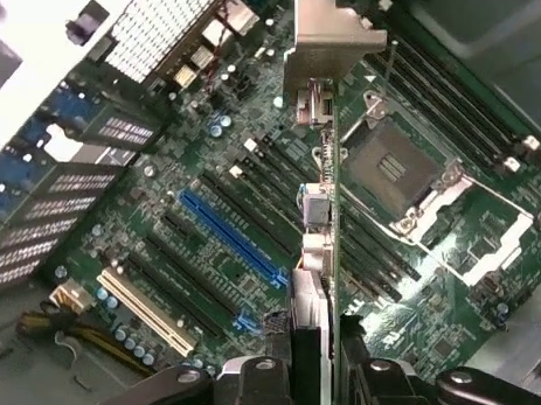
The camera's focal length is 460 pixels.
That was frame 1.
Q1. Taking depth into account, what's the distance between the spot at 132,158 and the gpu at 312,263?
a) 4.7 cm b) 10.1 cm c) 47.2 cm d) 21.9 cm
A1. d)

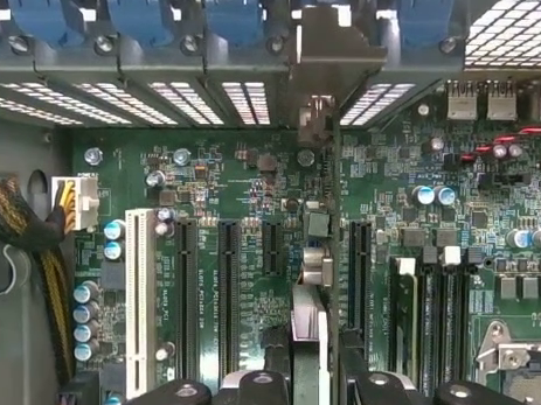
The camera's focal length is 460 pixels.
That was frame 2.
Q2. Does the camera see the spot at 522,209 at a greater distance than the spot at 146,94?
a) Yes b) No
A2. a)

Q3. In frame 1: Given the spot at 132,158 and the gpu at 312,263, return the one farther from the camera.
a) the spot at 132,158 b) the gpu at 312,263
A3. a)

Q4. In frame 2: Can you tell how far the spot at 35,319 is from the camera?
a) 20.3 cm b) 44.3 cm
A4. a)

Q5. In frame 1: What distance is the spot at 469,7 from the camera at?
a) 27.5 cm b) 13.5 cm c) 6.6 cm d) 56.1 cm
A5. a)

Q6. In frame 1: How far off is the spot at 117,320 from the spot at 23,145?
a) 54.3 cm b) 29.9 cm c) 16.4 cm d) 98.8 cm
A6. c)

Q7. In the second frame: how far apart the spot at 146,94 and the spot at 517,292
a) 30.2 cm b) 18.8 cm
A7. b)

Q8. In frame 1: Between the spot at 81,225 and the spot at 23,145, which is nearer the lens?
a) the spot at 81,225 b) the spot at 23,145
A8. b)

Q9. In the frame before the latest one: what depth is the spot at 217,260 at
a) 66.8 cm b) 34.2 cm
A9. b)

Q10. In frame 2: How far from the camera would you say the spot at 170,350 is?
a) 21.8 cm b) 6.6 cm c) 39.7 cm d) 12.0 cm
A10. a)

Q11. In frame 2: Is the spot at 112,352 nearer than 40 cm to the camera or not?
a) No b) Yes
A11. b)

